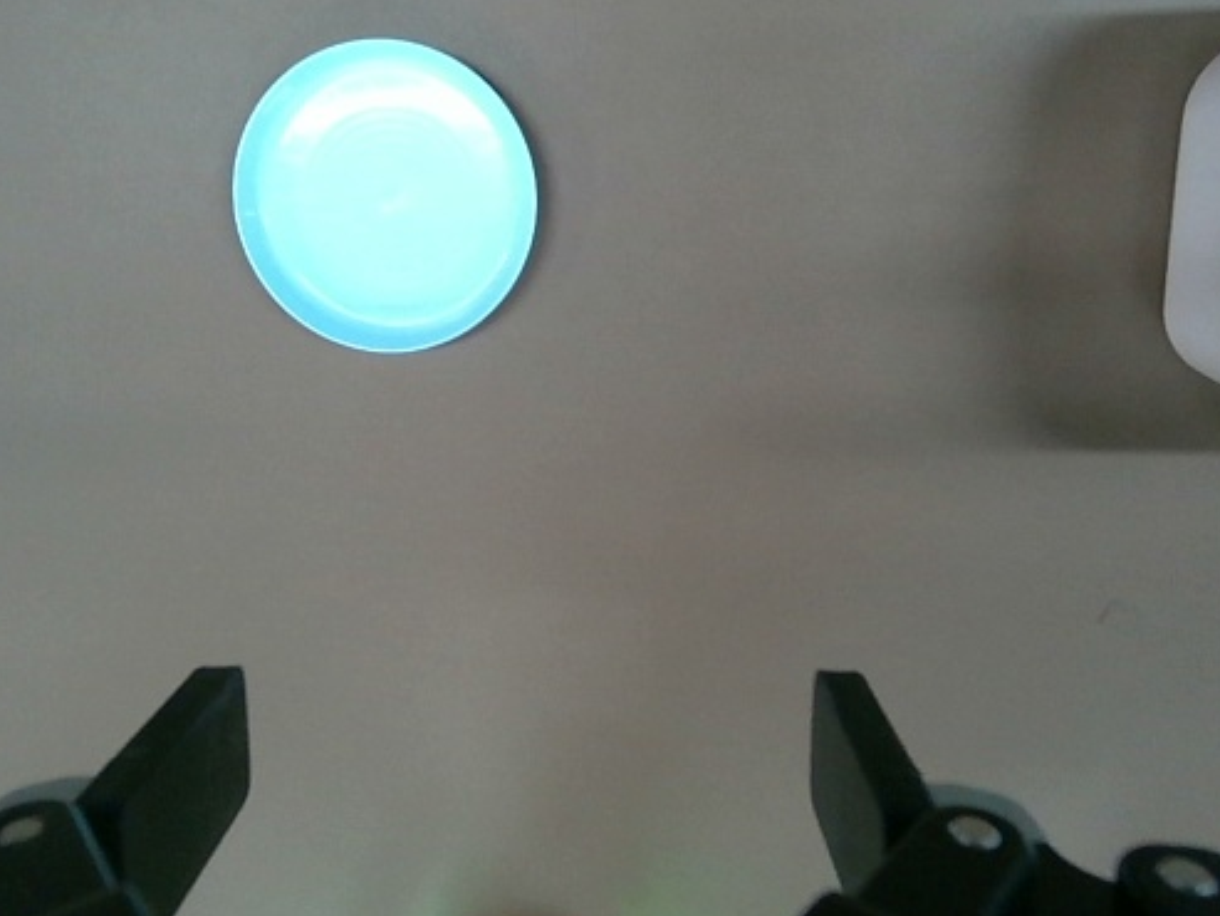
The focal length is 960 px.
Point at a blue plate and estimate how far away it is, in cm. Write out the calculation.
Pixel: (387, 184)
Opposite edges: (384, 40), (384, 350)
Size in the image = 350 − 40 = 310 px
Real size ≈ 18.4 cm
Distance = focal length × real size / size in the image = 960 × 18.4 / 310 = 57.0 cm
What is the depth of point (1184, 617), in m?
0.609
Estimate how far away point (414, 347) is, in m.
0.590
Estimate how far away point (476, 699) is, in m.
0.655
